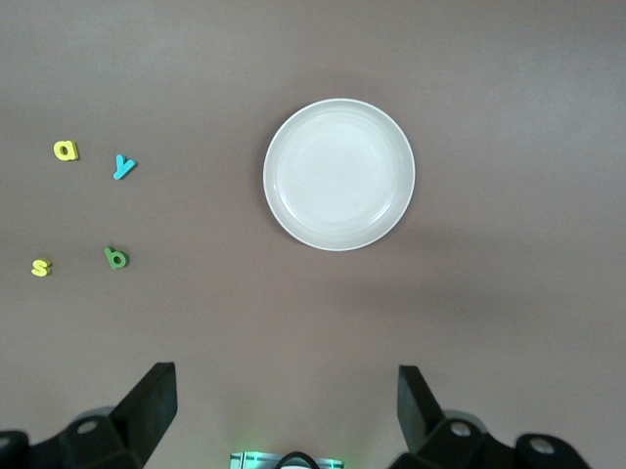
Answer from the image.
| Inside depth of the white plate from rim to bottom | 0.8 inches |
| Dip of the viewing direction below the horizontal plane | 74° |
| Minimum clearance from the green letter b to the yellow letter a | 4.9 inches |
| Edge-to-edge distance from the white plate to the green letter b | 8.5 inches |
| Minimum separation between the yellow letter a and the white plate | 9.5 inches |
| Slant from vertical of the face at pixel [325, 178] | 89° |
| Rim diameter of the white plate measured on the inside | 7.3 inches |
